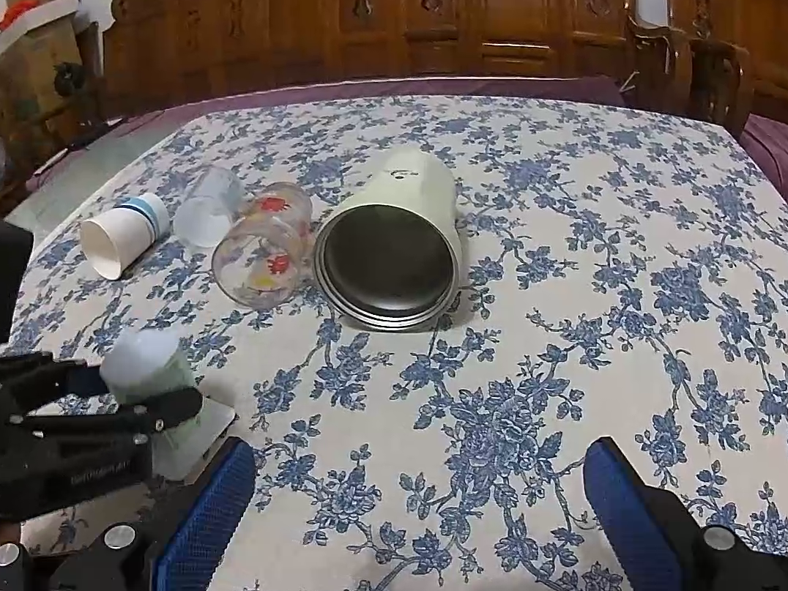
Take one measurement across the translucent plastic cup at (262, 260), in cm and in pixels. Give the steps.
Physical size ≈ 10.5 cm
Opposite edges: (233, 300), (309, 197)
Apparent size = sqrt((309 - 233)^2 + (300 - 197)^2) = 128 px
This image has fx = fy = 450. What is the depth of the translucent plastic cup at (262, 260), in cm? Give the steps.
Distance from the camera = focal length * physical size / apparent size = 450 * 10.5 / 128 = 36.9 cm
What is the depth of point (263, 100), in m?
1.220
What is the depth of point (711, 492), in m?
0.190
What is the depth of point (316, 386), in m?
0.269
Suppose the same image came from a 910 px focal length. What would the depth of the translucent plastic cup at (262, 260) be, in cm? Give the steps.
Distance from the camera = focal length * physical size / apparent size = 910 * 10.5 / 128 = 74.6 cm
